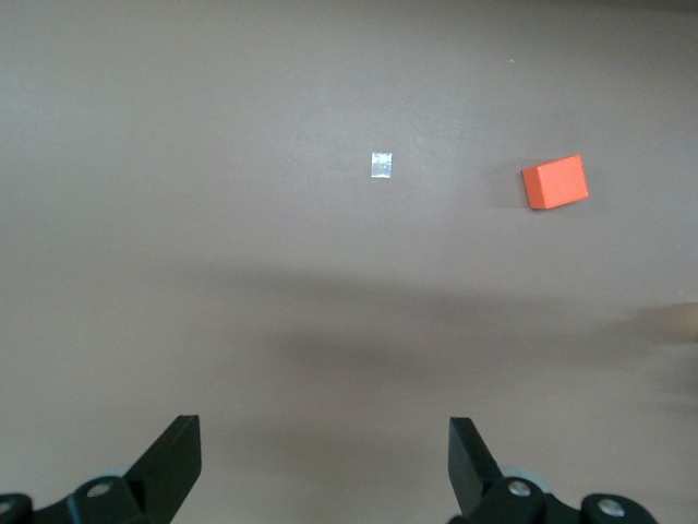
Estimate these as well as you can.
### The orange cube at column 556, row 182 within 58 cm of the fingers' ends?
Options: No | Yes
Yes

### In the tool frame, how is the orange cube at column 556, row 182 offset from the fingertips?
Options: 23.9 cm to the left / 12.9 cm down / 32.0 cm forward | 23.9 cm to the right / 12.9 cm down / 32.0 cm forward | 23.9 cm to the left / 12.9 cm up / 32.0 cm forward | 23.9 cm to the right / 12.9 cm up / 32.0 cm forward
23.9 cm to the right / 12.9 cm up / 32.0 cm forward

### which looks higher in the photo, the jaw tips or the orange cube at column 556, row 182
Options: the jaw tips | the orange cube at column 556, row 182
the orange cube at column 556, row 182

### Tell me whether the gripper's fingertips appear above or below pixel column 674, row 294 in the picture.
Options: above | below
below

